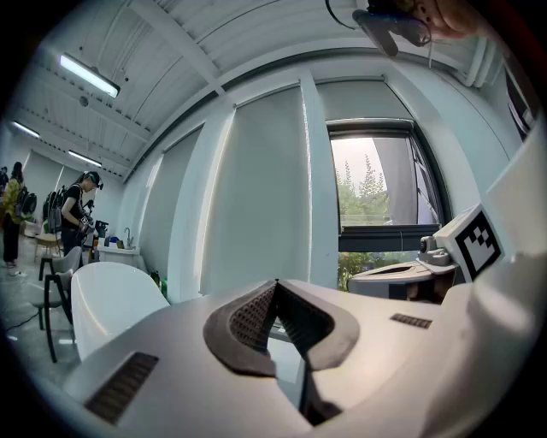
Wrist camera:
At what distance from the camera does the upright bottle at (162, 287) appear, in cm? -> 84.8cm.
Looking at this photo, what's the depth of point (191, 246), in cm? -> 79.1cm.
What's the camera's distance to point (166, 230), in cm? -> 118.0cm.
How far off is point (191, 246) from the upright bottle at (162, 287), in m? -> 0.594m.
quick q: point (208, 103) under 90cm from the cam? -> Nope.
